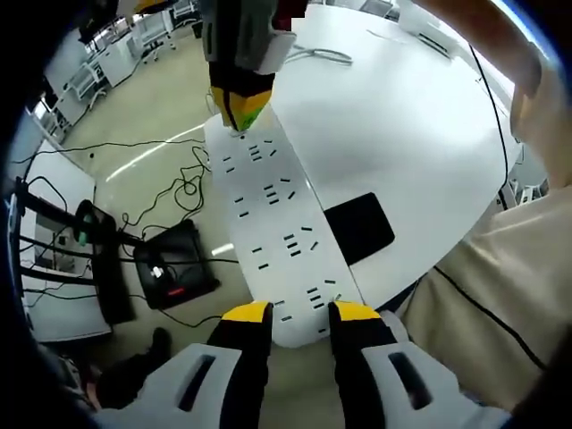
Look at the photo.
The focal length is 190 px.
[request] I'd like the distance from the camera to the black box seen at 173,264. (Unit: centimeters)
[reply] 73.4 cm.
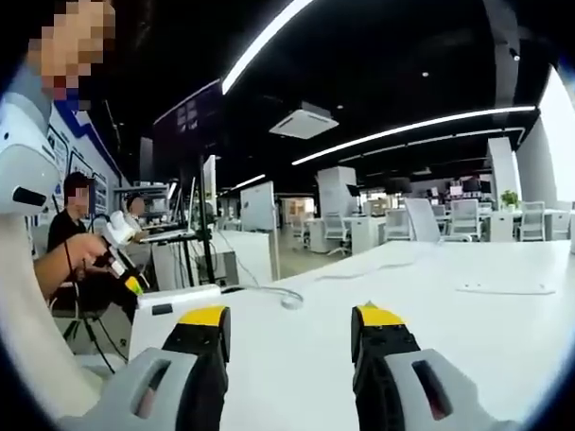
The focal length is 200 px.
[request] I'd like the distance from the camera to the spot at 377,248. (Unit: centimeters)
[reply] 87.2 cm.
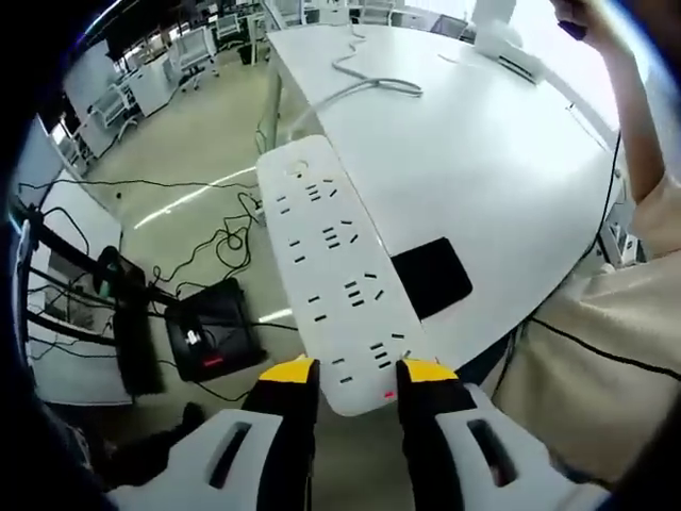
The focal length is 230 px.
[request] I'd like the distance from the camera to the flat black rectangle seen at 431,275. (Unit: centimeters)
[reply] 15.8 cm.
